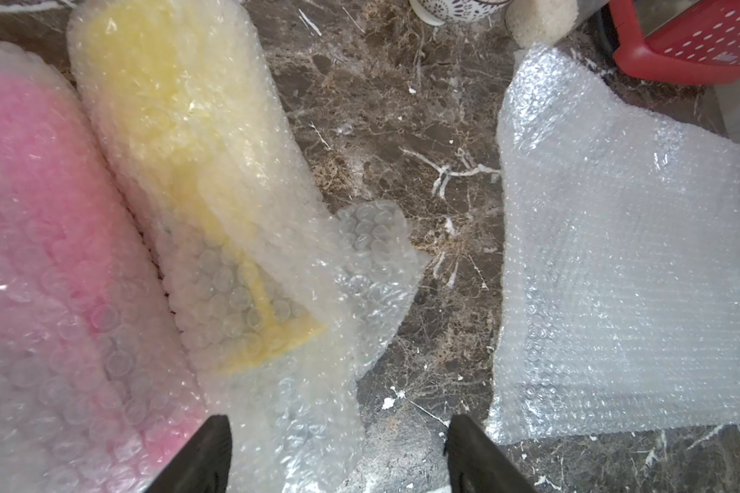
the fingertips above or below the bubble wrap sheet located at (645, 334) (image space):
below
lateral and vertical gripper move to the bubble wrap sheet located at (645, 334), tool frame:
right 31.9 cm and down 13.5 cm
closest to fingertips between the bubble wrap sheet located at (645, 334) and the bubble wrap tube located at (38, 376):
the bubble wrap tube
